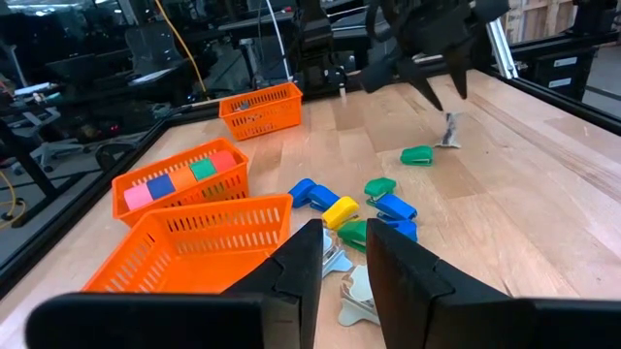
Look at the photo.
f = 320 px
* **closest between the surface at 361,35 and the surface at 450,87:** the surface at 450,87
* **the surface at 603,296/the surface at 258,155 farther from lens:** the surface at 258,155
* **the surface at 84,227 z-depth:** 43 cm
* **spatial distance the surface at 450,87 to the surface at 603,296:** 50 cm
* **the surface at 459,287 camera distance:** 6 cm
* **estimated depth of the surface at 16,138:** 242 cm
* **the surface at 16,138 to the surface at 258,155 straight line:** 293 cm
